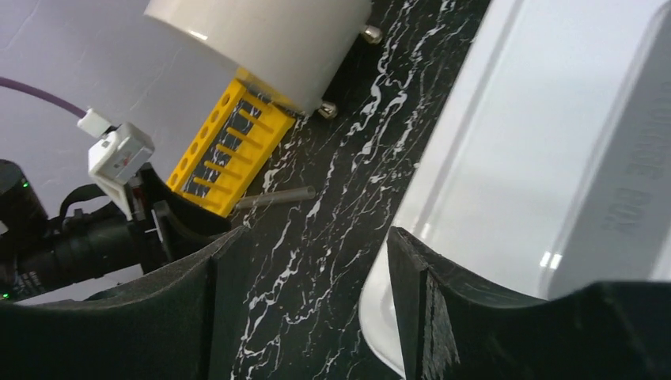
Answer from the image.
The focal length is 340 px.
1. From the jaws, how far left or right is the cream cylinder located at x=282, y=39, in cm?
Maybe 4.7 cm to the left.
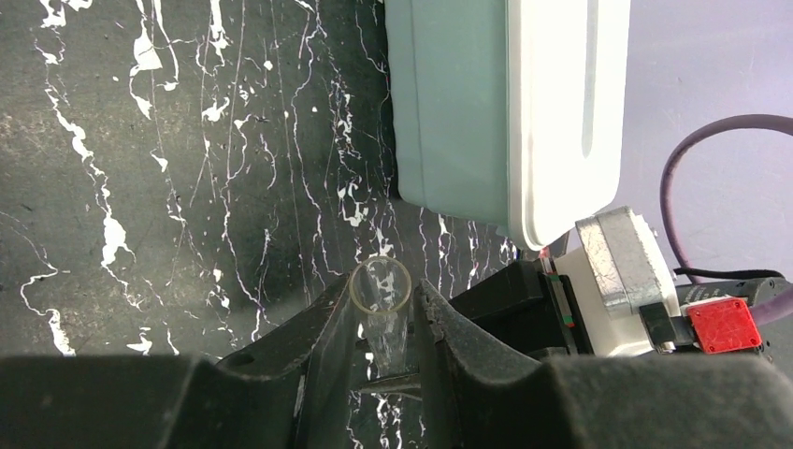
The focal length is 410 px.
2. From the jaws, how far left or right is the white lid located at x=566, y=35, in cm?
Maybe 12.8 cm to the right.
